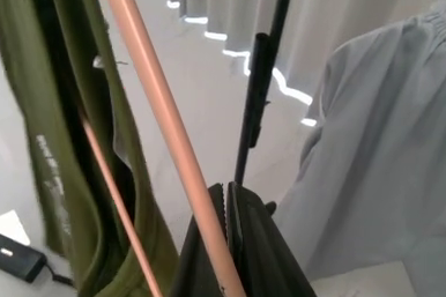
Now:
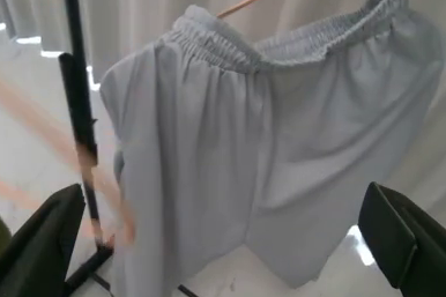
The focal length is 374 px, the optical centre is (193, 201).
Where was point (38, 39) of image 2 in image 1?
[205, 20]
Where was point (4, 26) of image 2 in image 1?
[178, 4]
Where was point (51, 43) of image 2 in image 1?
[216, 25]
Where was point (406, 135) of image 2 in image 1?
out of view
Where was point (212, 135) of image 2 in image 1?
[425, 132]
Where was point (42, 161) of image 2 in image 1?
[189, 134]
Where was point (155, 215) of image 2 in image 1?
[328, 204]
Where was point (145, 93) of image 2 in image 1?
[373, 75]
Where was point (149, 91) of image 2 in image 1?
[378, 75]
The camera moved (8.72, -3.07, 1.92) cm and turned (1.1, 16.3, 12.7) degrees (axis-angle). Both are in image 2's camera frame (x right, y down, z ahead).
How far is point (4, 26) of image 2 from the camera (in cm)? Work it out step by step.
Match in image 1: (178, 4)
Lens distortion: small
Corrected for the turn = (178, 4) rotated by (-1.1, -16.3, -12.7) degrees = (23, 20)
Shift in x = 23 − 4 = 19 px
Pixels from centre = 23 − 193 = -170 px
Depth = (focal length × move right − pixels from centre × move ahead) / shift = (374 × 8.72 − (-170) × 1.92) / 19 = (3261.28 − (-326.4)) / 19 = 3587.68 / 19 = 188.8 cm
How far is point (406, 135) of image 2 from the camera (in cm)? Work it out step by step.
Match in image 1: out of view, so can't triangulate
Depth by eye ≈ 54.8 cm
